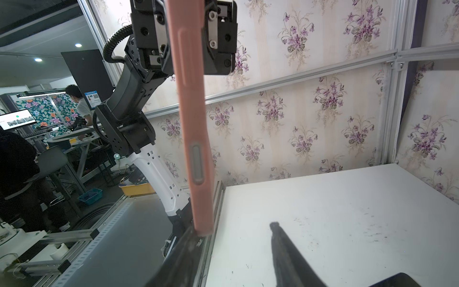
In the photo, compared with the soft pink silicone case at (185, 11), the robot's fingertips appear lower.
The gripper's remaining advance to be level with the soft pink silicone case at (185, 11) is 0.5 cm.
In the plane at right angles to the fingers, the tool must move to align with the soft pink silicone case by 1.6 cm to the left and 10.1 cm up.
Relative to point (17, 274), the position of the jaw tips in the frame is higher.
